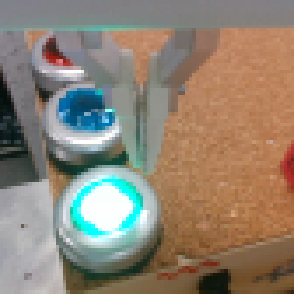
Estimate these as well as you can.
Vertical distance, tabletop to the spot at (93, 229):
39mm
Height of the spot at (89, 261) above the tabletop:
28mm
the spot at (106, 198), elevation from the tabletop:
42mm
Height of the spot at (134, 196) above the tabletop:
41mm
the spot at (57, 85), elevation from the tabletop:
25mm
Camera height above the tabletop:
249mm
